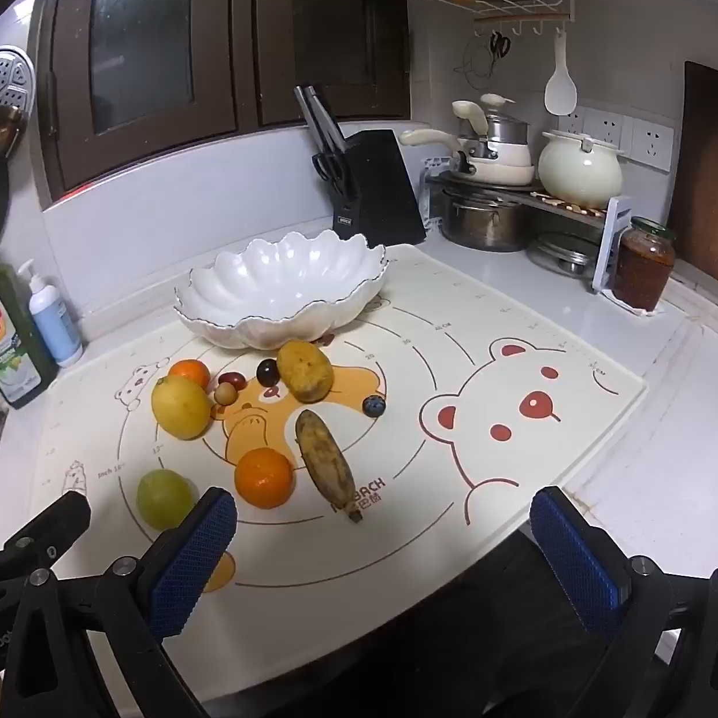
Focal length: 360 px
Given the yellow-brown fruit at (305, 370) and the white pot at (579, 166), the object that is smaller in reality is the yellow-brown fruit.
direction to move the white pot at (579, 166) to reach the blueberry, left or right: left
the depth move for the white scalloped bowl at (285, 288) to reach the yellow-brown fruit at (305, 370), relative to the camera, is closer
